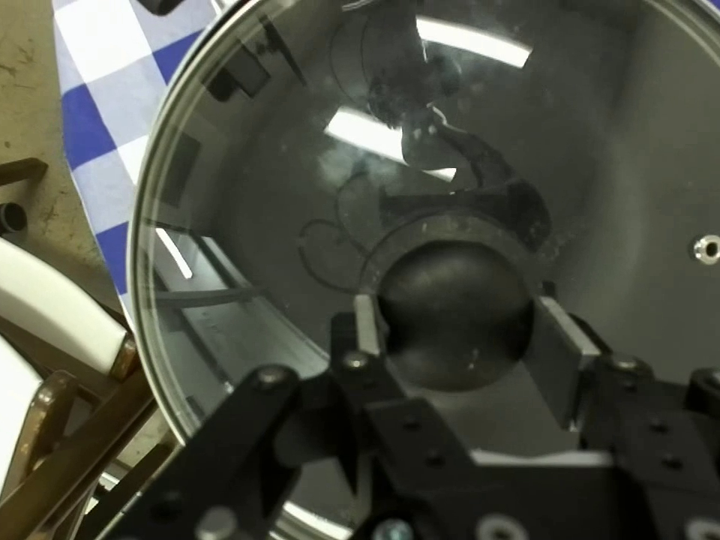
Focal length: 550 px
**Question:** Checking: how far is the surface at [331, 75] from my camera right now?
**Answer:** 20.0 cm

**Question:** Where along the depth axis is the surface at [549, 352], counting from the camera?
**Answer:** 14.9 cm

**Question:** Between the surface at [280, 454] and the surface at [610, 54], which is nearer the lens?
**Answer:** The surface at [280, 454]

**Question:** Can you tell how much farther the camera is from the surface at [65, 297] than from the surface at [422, 496]?
**Answer:** 57.9 cm

**Question:** How far into the scene is the surface at [715, 386], counting from the camera?
**Answer:** 11.8 cm

**Question:** distance the surface at [549, 352] and the surface at [65, 297]
**Answer:** 65.3 cm

